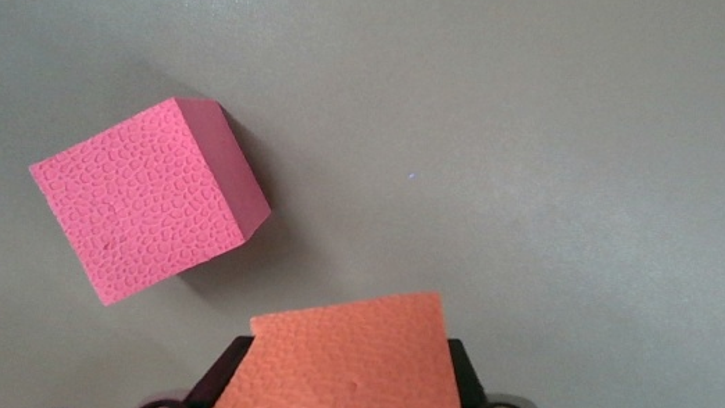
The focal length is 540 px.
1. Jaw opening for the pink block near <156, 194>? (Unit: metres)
Somewhere near 0.08 metres.
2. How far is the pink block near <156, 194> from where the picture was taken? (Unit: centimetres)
About 20 centimetres from the camera.
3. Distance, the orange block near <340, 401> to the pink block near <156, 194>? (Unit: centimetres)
Around 12 centimetres, point to point.
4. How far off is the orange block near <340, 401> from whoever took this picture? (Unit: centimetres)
The orange block near <340, 401> sits about 11 centimetres away.
